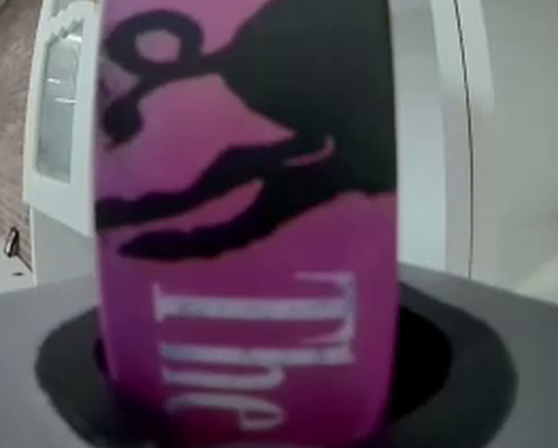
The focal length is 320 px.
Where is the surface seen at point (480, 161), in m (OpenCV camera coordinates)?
(0.118, -0.029, 0.170)

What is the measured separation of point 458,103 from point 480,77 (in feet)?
0.067

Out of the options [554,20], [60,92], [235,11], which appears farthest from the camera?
[60,92]

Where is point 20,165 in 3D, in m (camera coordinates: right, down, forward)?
(-1.324, -0.194, 1.417)

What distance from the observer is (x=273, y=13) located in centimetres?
5.0

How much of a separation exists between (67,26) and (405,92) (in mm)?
535

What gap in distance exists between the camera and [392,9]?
0.353m

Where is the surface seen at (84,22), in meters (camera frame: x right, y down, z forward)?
(-0.291, -0.264, 0.360)

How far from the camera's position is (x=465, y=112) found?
166 mm

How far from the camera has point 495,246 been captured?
0.176 metres

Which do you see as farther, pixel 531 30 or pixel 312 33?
pixel 531 30

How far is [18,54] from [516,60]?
2272 mm

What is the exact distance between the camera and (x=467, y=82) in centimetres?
16.1

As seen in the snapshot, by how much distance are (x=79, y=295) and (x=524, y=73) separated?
463 mm

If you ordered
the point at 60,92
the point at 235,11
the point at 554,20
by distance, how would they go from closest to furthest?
the point at 235,11
the point at 554,20
the point at 60,92

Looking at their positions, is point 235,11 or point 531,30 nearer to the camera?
point 235,11

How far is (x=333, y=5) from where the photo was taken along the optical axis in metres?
0.049

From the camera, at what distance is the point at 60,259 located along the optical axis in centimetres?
62.1

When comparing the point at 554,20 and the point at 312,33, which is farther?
the point at 554,20

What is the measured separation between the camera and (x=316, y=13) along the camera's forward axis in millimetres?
50

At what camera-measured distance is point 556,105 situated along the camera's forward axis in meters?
0.299

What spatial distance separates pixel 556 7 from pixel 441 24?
297mm

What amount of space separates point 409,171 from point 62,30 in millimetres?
585
